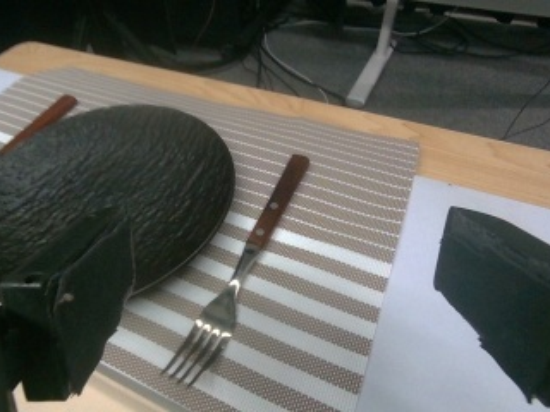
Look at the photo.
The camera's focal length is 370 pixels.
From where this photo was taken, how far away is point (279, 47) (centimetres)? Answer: Approximately 174.2 cm.
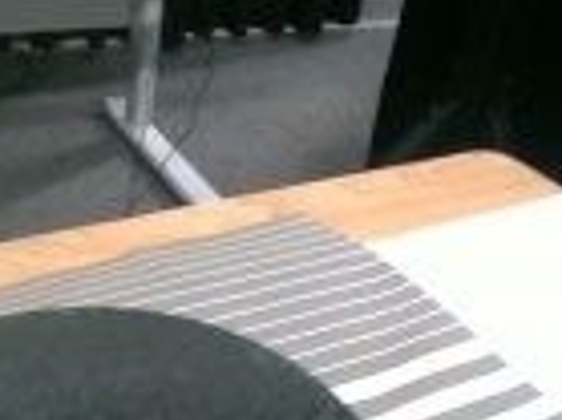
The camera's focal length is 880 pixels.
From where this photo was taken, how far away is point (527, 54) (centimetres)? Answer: Approximately 149.3 cm.
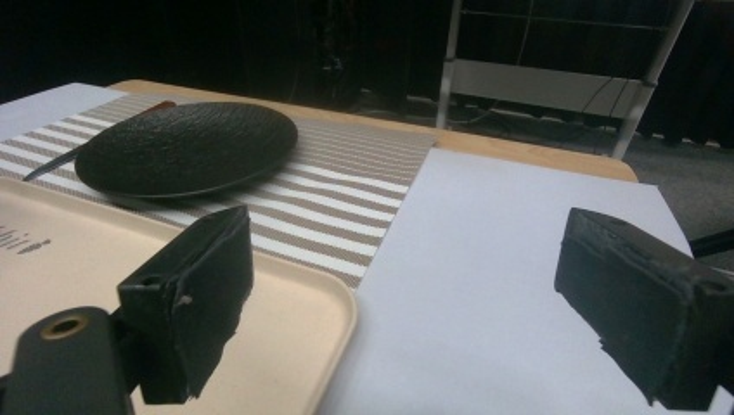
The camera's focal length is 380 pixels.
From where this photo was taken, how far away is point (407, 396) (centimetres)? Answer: Approximately 19.9 cm.
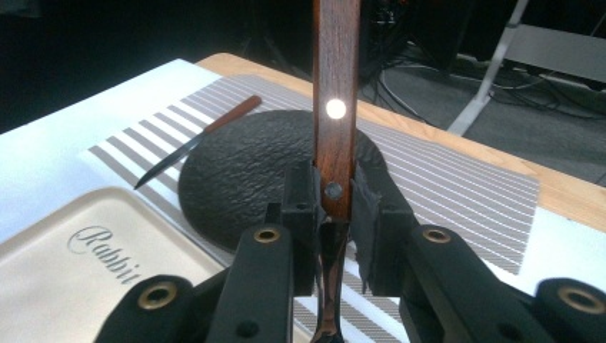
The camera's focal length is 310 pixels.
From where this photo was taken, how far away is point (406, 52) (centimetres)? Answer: Approximately 201.4 cm.
